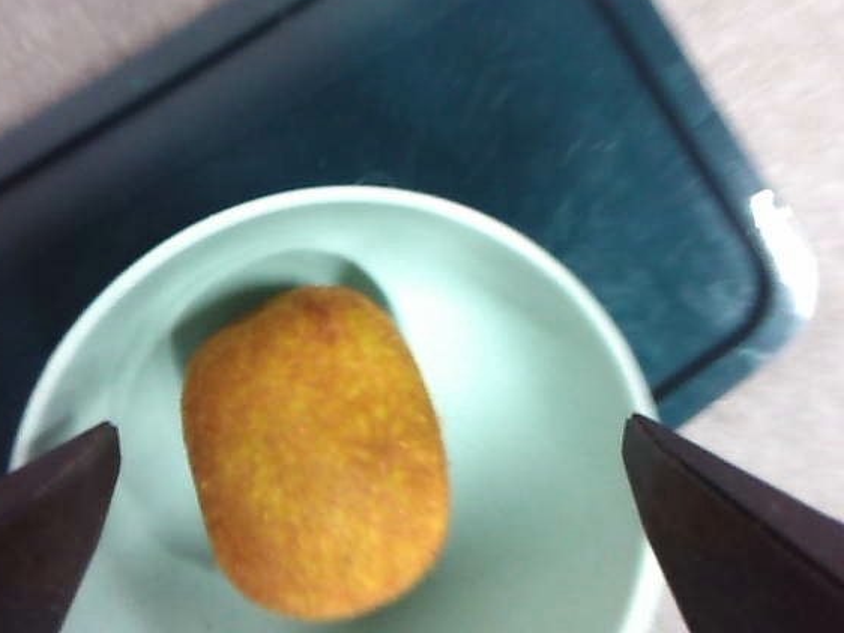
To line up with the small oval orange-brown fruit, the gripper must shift left.
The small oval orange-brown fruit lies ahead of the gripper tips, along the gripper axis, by 9 millimeters.
